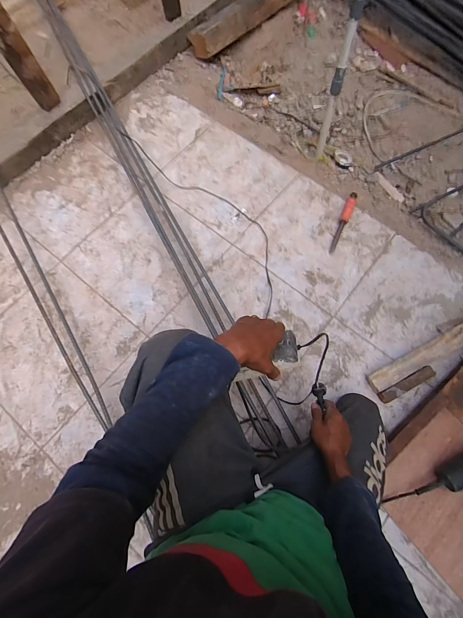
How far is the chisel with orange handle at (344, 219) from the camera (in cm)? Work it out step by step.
Edges: (354, 192), (330, 254)
Actual size ≈ 21.9 cm
Size in pixels = sqrt((354 - 330)^2 + (254 - 192)^2) = 66 px
Focal length ≈ 280 px
Depth = focal length * actual size / size in pixels = 280 * 21.9 / 66 = 92.9 cm
